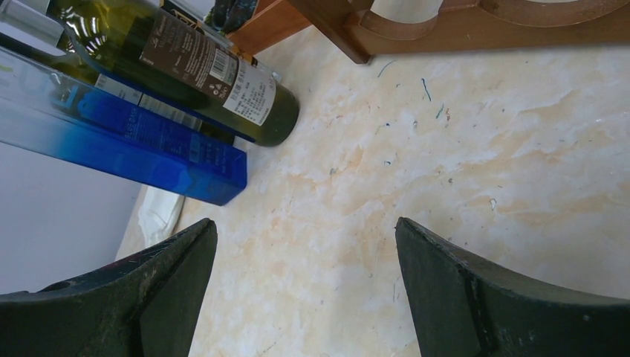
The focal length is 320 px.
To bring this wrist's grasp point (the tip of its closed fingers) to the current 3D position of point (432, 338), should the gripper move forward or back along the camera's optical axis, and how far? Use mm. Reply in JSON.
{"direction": "back", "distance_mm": 44}

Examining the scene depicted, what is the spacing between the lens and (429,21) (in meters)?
0.220

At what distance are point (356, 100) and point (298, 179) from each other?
9.5 cm

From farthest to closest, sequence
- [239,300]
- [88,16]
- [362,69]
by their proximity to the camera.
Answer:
1. [239,300]
2. [362,69]
3. [88,16]

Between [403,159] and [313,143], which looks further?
[313,143]

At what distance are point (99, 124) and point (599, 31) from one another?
0.380 meters

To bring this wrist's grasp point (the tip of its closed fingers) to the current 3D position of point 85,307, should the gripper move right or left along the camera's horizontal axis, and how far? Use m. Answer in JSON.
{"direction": "left", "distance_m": 0.041}

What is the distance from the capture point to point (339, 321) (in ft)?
0.765

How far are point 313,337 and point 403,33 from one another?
0.794 ft

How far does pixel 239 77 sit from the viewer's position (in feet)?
1.011

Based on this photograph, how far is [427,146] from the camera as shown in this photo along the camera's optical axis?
0.743 feet

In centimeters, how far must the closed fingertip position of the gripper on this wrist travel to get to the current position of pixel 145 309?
7.8

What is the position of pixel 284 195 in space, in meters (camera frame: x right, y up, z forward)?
(-0.031, -0.015, 0.333)

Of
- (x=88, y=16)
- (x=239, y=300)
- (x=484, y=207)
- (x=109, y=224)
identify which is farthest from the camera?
(x=109, y=224)

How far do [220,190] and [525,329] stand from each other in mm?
367

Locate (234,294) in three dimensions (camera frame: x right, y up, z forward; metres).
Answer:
(-0.087, -0.121, 0.343)

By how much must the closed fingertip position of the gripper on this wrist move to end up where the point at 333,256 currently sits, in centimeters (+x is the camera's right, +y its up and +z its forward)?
(1.9, -4.0, 10.8)

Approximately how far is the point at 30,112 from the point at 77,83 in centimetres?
5.0

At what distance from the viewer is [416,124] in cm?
23.9

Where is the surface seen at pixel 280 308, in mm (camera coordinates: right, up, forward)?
(-31, -113, 283)

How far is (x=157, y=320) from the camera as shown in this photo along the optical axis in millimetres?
91

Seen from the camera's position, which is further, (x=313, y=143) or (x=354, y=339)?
(x=313, y=143)

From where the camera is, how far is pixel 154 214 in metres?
0.558

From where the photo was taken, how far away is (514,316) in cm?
6.4

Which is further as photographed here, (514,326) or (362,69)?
(362,69)

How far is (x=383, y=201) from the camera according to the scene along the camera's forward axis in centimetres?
23.9

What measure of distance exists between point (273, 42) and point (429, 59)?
0.932ft
